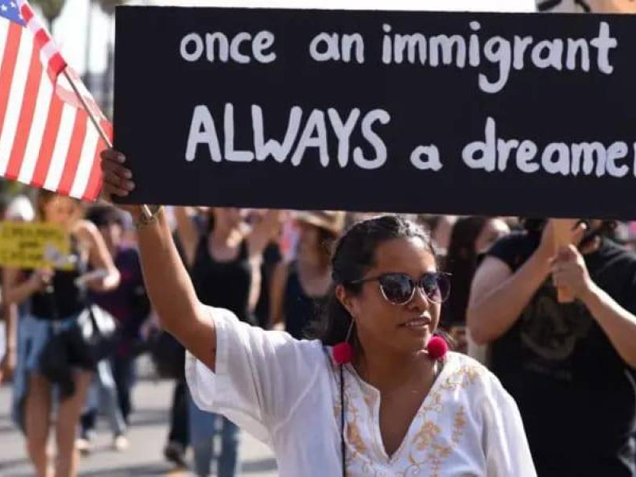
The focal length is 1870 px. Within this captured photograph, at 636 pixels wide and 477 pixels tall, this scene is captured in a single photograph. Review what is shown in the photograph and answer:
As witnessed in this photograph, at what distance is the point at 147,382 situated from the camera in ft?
65.2

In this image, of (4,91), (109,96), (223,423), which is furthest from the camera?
(109,96)

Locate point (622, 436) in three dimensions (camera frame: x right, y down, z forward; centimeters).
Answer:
(94, 61, 573)

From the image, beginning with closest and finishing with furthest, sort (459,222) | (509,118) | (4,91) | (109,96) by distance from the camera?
(509,118)
(4,91)
(459,222)
(109,96)

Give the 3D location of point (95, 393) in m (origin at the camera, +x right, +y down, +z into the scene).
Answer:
(-1.63, 1.14, 13.68)

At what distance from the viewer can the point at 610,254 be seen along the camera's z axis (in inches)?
227

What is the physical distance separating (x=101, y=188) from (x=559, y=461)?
212 cm

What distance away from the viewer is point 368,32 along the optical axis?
4.12m

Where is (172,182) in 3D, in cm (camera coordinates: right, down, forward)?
(-32, -12, 416)

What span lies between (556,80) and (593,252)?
1.71 meters

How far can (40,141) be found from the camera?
4868 mm

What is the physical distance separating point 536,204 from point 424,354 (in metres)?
0.45

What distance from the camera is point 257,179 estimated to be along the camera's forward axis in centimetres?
414

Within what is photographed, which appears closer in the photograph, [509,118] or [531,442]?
[509,118]

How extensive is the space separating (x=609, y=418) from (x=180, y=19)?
2.23 metres

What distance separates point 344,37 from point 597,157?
62 cm

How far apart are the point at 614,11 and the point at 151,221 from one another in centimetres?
157

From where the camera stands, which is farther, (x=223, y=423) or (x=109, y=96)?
(x=109, y=96)

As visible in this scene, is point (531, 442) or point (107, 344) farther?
point (107, 344)

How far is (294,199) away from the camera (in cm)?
413

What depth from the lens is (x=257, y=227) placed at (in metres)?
10.5

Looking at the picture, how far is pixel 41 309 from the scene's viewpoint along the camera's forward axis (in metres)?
10.6

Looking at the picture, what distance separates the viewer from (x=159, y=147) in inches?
164
